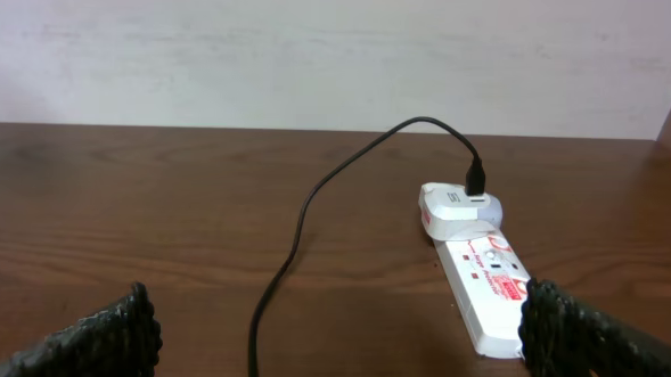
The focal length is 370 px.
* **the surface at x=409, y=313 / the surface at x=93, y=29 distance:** 580 millimetres
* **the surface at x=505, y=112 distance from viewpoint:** 606 millimetres
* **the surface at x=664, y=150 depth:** 572 millimetres
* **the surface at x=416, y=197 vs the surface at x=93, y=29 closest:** the surface at x=416, y=197
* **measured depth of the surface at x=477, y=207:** 325 millimetres
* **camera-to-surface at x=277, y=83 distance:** 580 millimetres
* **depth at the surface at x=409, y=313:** 296 millimetres
